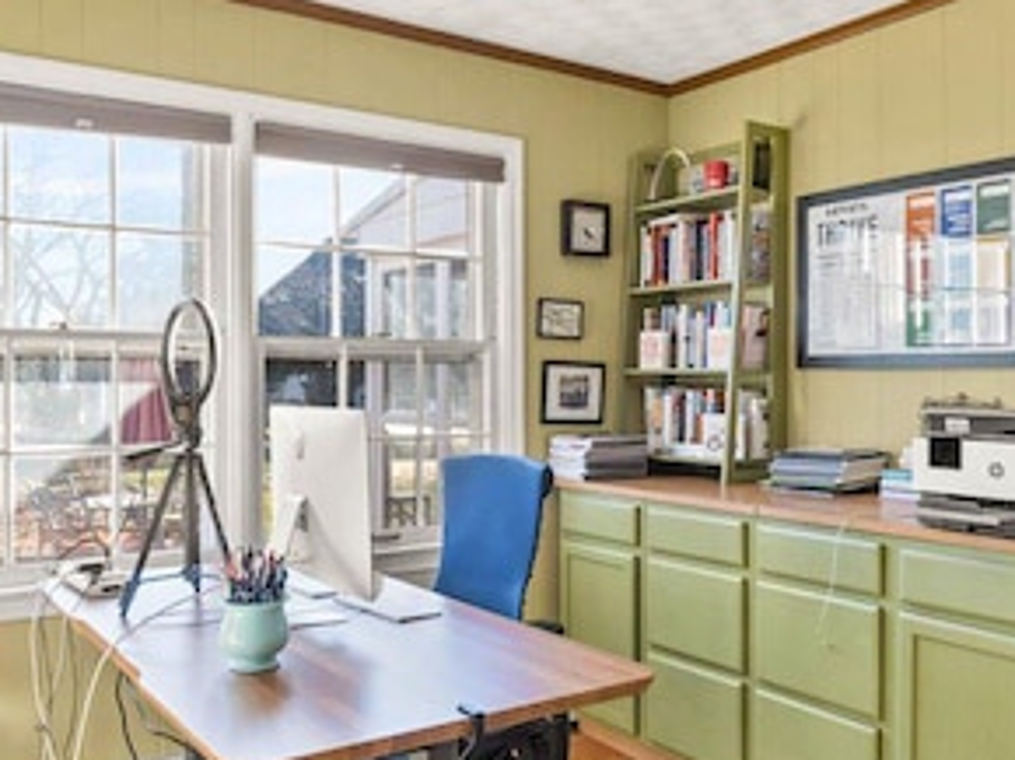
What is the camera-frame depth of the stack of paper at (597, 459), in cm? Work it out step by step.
Opposite edges: (547, 456), (648, 456)
Actual size parallel to the image plane ≈ 38.7 cm
Size in the image = 648 − 547 = 101 px
Focal length ≈ 1020 px
Distance from the camera = focal length × actual size ÷ size in the image = 1020 × 38.7 ÷ 101 = 390.8 cm
